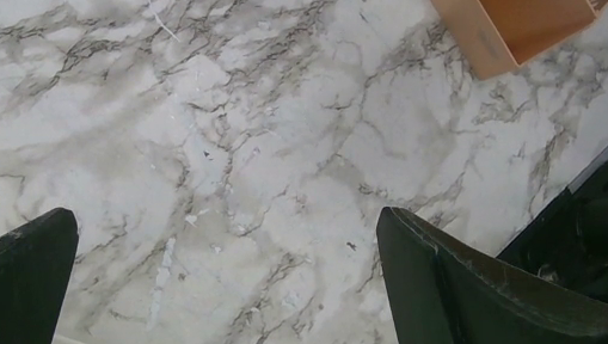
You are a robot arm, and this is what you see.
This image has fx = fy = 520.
Question: Is the surface at (417, 339) nearer to the camera than the surface at (177, 209), or the other way round?
(1) the surface at (177, 209)
(2) the surface at (417, 339)
Answer: 2

Question: between the surface at (341, 43) and the surface at (117, 189) which is further from camera
(1) the surface at (117, 189)
(2) the surface at (341, 43)
Answer: 2

Question: Tell me the distance from the camera to the surface at (60, 173).
(1) 115.5 centimetres
(2) 59.1 centimetres
(3) 30.3 centimetres
(4) 15.5 centimetres
Answer: 3

Question: nearer the camera? the surface at (59, 173) or the surface at (410, 208)
(1) the surface at (410, 208)
(2) the surface at (59, 173)
Answer: 2

